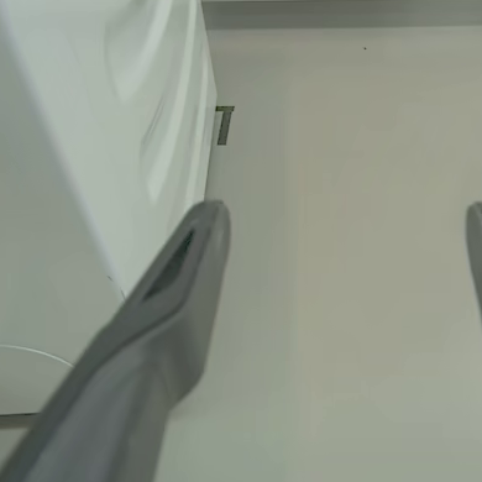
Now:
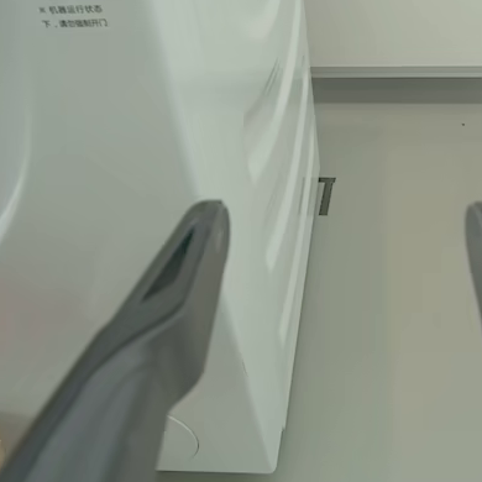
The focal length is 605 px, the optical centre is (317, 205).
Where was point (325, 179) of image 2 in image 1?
[223, 108]
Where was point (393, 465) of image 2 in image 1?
[295, 389]
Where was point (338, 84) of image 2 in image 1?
[233, 8]
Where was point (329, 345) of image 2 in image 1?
[229, 276]
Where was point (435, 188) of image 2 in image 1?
[336, 114]
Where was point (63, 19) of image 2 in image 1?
out of view
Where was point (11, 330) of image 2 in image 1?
out of view
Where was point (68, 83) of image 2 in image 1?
out of view
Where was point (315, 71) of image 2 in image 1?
out of view
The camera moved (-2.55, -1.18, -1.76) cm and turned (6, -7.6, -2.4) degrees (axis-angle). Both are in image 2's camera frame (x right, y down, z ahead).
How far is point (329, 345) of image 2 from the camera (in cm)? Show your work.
Match in image 1: (229, 276)
Lens distortion: small
Without the rotation = (229, 276) rotated by (-6, 7.6, 2.4) degrees = (305, 338)
Shift in x = 305 - 329 = -24 px
Pixels from centre = 305 - 317 = -12 px
Depth = (focal length * move right - pixels from centre * move ahead) / shift = (605 * (-2.55) - (-12) * (-1.76)) / (-24) = (-1542.75 - 21.12) / (-24) = -1563.87 / (-24) = 65.2 cm
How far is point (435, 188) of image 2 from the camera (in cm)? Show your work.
Match in image 1: (336, 114)
Lens distortion: small
Without the rotation = (336, 114) rotated by (-6, 7.6, 2.4) degrees = (419, 180)
Shift in x = 419 - 435 = -16 px
Pixels from centre = 419 - 317 = 102 px
Depth = (focal length * move right - pixels from centre * move ahead) / shift = (605 * (-2.55) - 102 * (-1.76)) / (-16) = (-1542.75 - (-179.52)) / (-16) = -1363.23 / (-16) = 85.2 cm
